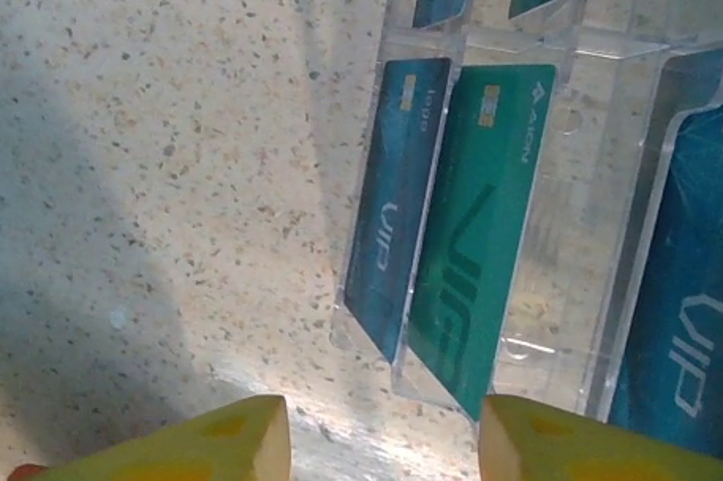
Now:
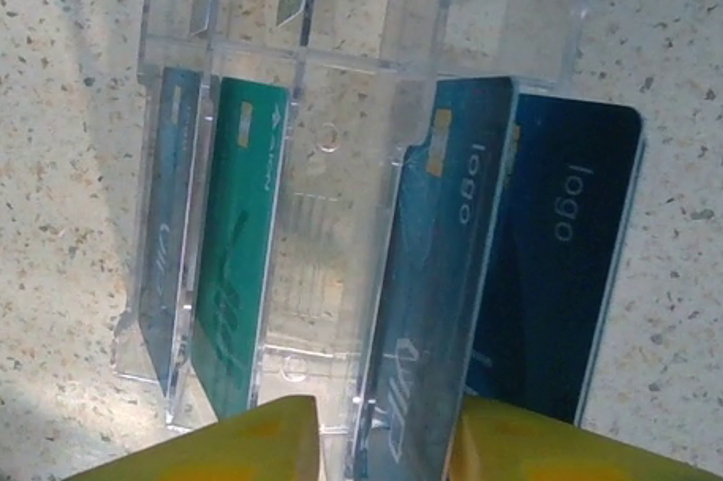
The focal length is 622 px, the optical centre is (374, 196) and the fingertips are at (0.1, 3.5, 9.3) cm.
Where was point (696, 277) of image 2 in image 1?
out of view
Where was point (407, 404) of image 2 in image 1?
[709, 357]
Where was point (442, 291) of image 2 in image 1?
out of view
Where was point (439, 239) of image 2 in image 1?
out of view
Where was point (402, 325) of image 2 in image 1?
[693, 280]
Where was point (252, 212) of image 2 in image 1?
[503, 185]
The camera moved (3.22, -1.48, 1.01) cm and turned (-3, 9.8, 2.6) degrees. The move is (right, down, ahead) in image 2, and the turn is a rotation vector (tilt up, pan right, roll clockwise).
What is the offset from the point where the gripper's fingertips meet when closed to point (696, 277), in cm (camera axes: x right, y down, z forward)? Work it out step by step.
In image 1: out of view, so can't triangulate
Depth by eye ≈ 20.4 cm
Right of the camera = (x − centre x) × depth ÷ focal length = (696 − 374) × 20.4 ÷ 622 = 10.6 cm
Down from the camera = (y − centre y) × depth ÷ focal length = (277 − 196) × 20.4 ÷ 622 = 2.7 cm
From the fingertips = (right, down, depth) − fingertips = (10.6, 2.7, 20.4) − (0.1, 3.5, 9.3) = (10.5, -0.8, 11.1) cm
Would closing now pinch that exact spot? no
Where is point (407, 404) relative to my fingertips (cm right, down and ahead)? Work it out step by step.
In image 1: (709, 357)
Lens distortion: small
Corrected for the turn = (709, 357) rotated by (3, -9.8, -2.6) degrees = (585, 301)
Disparity in x = 585 − 407 = 178 px
Pixels from centre = 585 − 374 = 211 px
Depth = (focal length × move right − pixels from centre × move ahead) ÷ disparity = (622 × 3.22 − 211 × 1.01) ÷ 178 = (2002.84 − 213.11) ÷ 178 = 1789.73 ÷ 178 = 10.1 cm
Right of the camera = (x − centre x) × depth ÷ focal length = (407 − 374) × 10.1 ÷ 622 = 0.5 cm
Down from the camera = (y − centre y) × depth ÷ focal length = (404 − 196) × 10.1 ÷ 622 = 3.4 cm
From the fingertips = (right, down, depth) − fingertips = (0.5, 3.4, 10.1) − (0.1, 3.5, 9.3) = (0.4, -0.1, 0.8) cm
Would closing now pinch that exact spot? maybe
